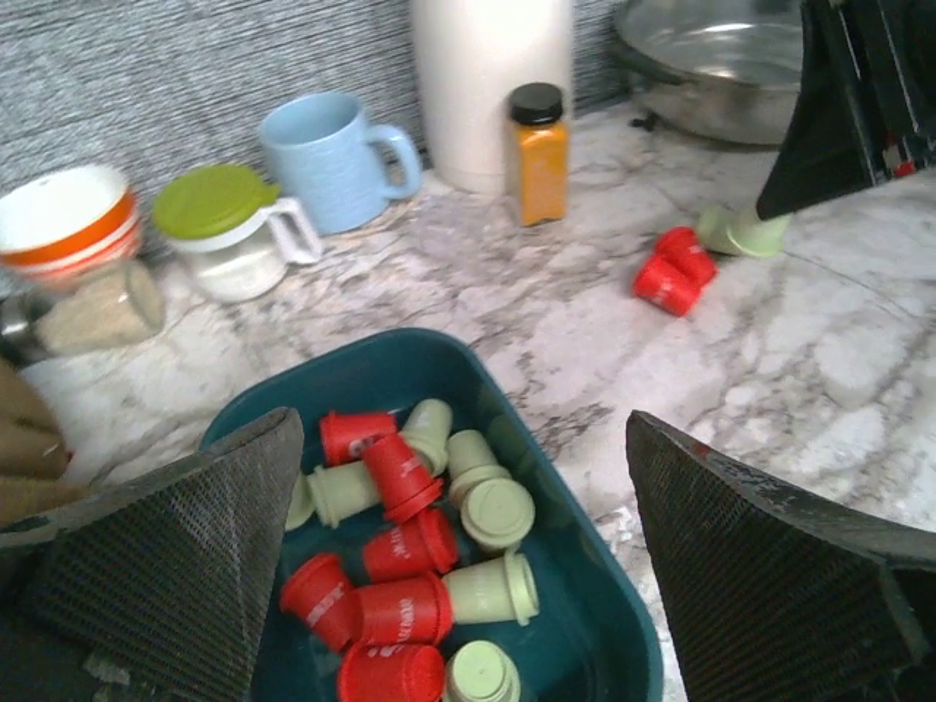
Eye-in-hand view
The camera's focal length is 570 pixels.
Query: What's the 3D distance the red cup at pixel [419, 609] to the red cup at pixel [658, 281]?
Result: 26.8 centimeters
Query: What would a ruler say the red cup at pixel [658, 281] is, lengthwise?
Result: 4.3 centimeters
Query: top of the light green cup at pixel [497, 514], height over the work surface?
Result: 4.6 centimeters
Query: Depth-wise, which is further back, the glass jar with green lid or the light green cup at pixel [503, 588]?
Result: the glass jar with green lid
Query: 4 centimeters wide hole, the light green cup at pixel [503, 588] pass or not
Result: yes
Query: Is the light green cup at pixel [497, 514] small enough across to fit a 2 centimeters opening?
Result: no
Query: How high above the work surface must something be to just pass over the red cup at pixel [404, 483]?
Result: 5.2 centimeters
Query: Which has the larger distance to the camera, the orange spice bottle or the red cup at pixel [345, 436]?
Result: the orange spice bottle
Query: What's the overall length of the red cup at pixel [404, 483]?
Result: 4.3 centimeters
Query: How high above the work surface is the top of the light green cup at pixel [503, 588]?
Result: 3.7 centimeters
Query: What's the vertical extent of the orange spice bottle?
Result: 10.6 centimeters
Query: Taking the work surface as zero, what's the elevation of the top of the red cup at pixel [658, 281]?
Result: 3.2 centimeters
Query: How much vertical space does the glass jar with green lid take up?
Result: 8.1 centimeters
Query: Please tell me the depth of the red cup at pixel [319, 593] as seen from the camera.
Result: 28.4 centimeters
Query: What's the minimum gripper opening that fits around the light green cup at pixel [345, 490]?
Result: 3.3 centimeters
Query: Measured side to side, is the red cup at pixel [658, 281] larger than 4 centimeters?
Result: no
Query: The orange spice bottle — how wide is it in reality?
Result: 4.6 centimeters
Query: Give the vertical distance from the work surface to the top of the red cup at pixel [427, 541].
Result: 3.9 centimeters
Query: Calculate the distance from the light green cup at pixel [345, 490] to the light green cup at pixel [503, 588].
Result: 10.2 centimeters
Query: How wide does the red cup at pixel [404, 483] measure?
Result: 2.8 centimeters
